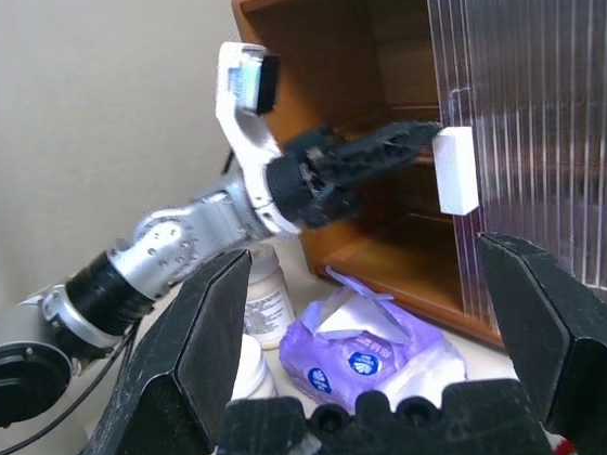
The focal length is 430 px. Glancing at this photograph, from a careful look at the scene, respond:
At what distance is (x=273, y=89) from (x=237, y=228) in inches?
4.17

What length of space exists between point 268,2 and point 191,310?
0.382 meters

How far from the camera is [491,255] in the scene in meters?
0.101

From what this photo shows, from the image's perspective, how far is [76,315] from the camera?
0.302 metres

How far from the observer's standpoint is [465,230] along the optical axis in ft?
1.070

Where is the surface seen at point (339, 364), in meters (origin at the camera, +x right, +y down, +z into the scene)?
(0.027, 0.102, 0.313)

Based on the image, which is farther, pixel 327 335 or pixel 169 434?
pixel 327 335

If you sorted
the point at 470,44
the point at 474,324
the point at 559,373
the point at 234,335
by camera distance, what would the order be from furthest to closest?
the point at 474,324
the point at 470,44
the point at 234,335
the point at 559,373

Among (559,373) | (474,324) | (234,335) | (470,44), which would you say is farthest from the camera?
(474,324)

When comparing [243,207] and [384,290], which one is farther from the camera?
[384,290]

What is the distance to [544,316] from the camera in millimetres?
73

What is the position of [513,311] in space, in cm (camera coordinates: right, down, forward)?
(4.5, 1.8, 8.8)

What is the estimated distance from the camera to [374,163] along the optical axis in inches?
10.86

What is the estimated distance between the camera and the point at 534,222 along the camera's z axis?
0.285 m

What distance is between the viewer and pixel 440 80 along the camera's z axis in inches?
11.45

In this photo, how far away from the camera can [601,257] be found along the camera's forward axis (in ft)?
0.866

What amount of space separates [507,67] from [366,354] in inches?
8.58

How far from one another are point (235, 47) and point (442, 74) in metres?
0.144

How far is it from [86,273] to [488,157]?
30.2 cm

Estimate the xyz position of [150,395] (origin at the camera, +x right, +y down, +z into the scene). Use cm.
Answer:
(-2.4, 2.6, 6.6)

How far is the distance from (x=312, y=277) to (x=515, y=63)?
36.4 centimetres

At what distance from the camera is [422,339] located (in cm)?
30.8
